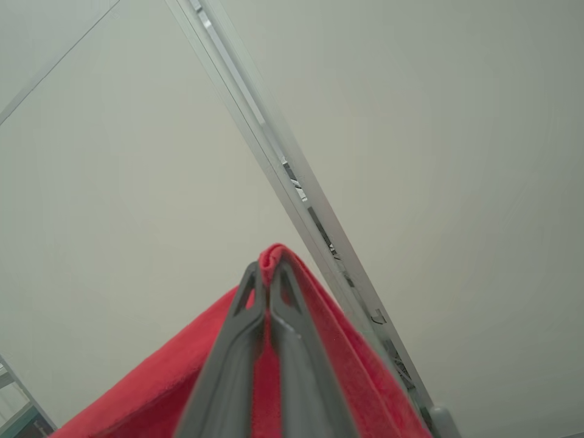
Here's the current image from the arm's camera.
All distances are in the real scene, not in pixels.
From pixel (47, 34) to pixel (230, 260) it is 57 cm.
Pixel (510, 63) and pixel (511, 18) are 6 cm apart.
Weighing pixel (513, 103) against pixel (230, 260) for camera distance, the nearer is pixel (513, 103).
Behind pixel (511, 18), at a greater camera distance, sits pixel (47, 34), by 8 cm.
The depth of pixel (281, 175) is 56 cm.
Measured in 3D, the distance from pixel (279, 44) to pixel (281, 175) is 22 cm.
